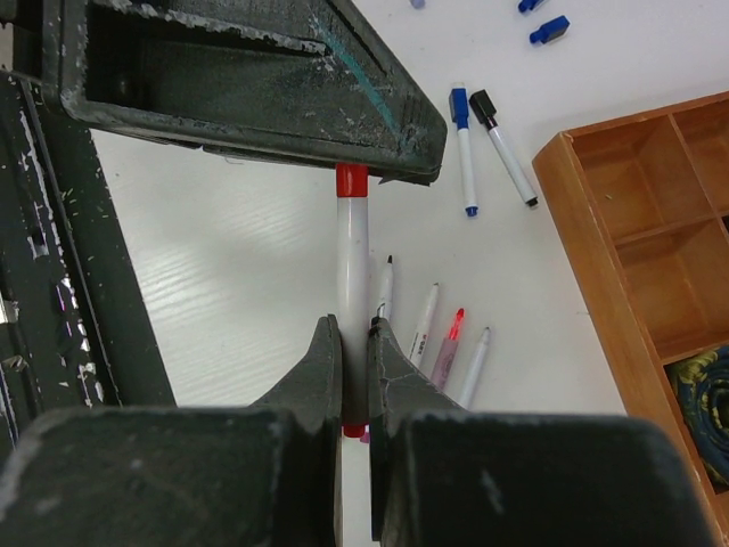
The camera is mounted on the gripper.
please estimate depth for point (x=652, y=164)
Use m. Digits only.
0.350
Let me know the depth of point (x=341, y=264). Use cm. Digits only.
12.7
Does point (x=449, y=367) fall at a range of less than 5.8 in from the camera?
no
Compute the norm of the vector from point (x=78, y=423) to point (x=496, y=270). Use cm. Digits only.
33.1
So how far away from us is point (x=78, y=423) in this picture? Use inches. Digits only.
1.4
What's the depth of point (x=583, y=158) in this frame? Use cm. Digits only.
36.0
